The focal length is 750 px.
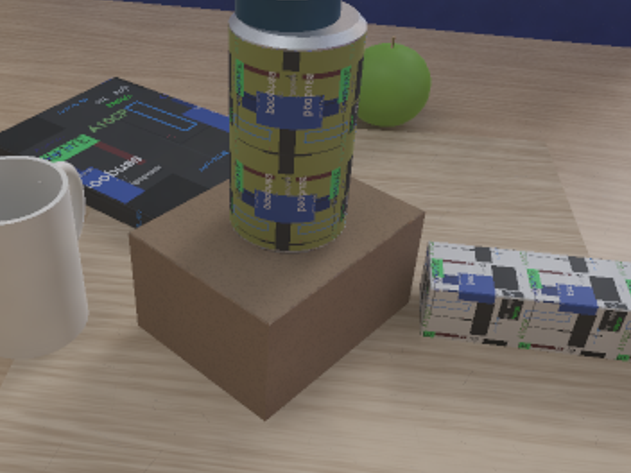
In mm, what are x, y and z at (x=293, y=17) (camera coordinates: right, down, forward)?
(-10, -98, 336)

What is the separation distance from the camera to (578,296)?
449 mm

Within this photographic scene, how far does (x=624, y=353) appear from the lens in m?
0.461

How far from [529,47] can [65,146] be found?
1.715 feet

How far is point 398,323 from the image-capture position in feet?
1.567

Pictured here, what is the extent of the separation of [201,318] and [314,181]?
0.317ft

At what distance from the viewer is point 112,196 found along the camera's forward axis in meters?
0.539

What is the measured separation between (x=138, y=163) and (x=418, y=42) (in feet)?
1.323

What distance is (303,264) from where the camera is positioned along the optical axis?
402 millimetres

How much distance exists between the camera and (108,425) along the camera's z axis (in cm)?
39.5

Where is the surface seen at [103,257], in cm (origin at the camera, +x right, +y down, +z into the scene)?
(-14.7, 1.4, 51.0)

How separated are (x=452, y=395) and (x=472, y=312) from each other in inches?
2.02

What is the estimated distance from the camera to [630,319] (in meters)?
0.446

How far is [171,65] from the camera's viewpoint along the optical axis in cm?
77.1
